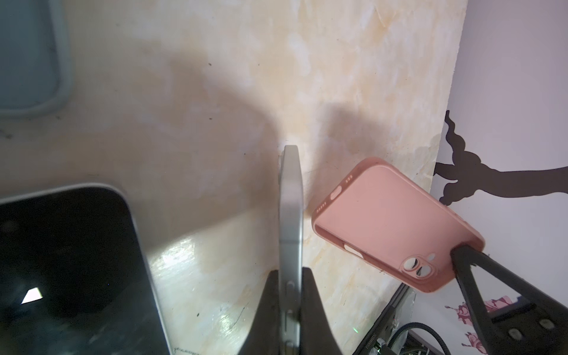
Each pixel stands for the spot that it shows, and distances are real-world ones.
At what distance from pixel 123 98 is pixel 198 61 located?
0.110 feet

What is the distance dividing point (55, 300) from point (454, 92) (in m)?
0.636

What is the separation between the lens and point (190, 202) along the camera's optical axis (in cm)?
10.1

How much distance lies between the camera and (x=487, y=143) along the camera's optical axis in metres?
0.428

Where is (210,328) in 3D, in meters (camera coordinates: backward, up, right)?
(-0.125, -0.094, -0.048)

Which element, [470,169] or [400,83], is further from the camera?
[470,169]

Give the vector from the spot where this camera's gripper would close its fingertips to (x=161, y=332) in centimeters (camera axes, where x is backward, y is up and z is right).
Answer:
(-0.2, -2.3, -6.0)

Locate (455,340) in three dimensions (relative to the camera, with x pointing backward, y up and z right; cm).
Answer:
(-53.5, -43.2, 45.3)

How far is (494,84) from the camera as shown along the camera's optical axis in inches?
15.99

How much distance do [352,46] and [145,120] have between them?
0.159m

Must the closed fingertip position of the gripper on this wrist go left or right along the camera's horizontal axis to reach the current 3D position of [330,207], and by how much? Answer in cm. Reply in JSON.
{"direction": "right", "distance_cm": 3.3}

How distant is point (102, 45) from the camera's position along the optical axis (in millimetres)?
70

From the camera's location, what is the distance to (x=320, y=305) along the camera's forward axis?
7.1cm

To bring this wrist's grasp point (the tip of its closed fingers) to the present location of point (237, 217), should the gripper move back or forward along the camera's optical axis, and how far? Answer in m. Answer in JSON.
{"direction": "forward", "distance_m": 0.028}

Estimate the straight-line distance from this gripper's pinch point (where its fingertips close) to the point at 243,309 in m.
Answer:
0.070

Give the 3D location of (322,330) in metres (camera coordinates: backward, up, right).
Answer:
(-0.061, -0.046, 0.011)

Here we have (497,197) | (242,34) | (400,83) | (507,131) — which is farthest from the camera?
(497,197)

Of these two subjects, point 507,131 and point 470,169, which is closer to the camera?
point 507,131

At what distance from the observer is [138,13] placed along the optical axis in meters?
0.075

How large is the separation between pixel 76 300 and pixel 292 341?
8.0 cm

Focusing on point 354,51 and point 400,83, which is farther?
point 400,83

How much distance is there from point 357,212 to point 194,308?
0.409ft

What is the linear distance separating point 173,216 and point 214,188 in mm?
23

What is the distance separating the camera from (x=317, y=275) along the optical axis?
199 millimetres

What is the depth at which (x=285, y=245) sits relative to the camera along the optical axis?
6.2 centimetres

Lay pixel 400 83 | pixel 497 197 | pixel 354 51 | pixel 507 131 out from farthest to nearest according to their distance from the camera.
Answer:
pixel 497 197 → pixel 507 131 → pixel 400 83 → pixel 354 51

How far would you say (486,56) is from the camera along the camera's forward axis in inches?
16.03
